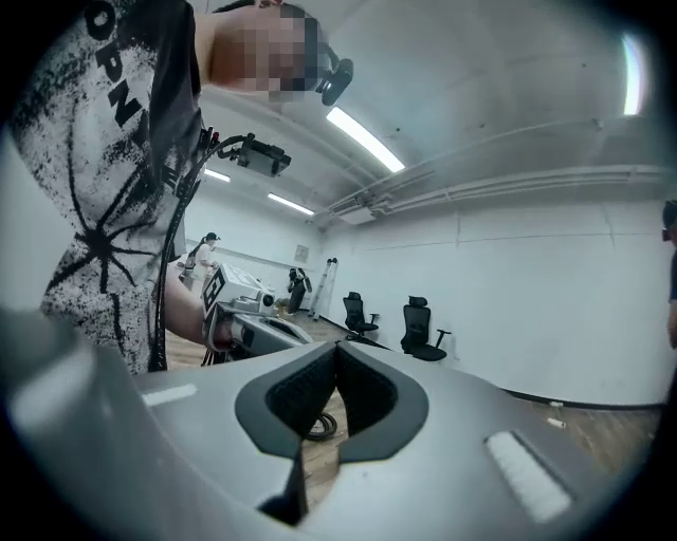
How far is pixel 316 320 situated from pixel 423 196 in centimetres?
418.6

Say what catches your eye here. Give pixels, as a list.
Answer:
- hose (317,426)

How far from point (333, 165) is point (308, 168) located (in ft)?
2.525

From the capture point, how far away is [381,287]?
11.367 feet

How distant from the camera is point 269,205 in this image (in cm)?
463.9

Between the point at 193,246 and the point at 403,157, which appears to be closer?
the point at 403,157

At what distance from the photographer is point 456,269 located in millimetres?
2277

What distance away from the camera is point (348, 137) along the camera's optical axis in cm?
241.5

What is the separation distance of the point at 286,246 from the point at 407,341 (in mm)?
4663

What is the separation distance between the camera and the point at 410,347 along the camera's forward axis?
1998 mm

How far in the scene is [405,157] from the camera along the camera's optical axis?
2.668 meters

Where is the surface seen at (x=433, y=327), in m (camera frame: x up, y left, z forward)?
(-1.074, -1.572, 2.354)

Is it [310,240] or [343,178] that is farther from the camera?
[310,240]

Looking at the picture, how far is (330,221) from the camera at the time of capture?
220.86 inches

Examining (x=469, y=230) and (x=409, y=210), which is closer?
(x=469, y=230)

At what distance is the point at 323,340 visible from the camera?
9.976ft

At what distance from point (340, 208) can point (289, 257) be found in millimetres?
2603

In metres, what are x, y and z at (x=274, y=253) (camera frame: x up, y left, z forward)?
(0.349, 2.189, 5.104)
